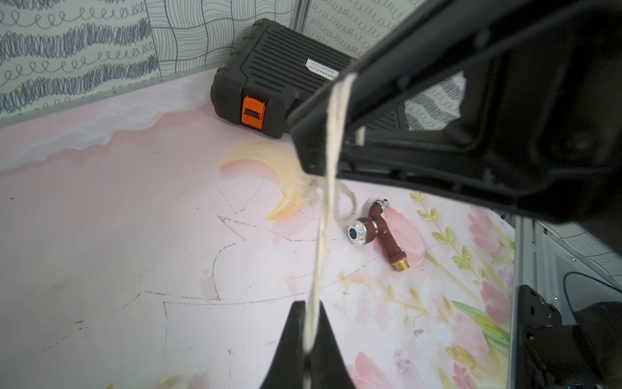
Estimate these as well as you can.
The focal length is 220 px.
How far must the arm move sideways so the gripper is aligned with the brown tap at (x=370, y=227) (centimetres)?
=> Right 9.5cm
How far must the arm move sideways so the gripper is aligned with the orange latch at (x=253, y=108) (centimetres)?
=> Left 8.7cm
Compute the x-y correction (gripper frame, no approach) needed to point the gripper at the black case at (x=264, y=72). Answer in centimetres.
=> Left 7.4cm and up 8.7cm
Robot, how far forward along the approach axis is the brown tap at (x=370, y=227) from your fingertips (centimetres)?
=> 20.6cm
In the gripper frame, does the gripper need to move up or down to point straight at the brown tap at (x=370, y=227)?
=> Down
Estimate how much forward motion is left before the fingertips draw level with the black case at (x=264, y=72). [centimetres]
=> 36.3cm
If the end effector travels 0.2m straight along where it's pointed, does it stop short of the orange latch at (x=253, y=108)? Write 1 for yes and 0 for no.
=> 1
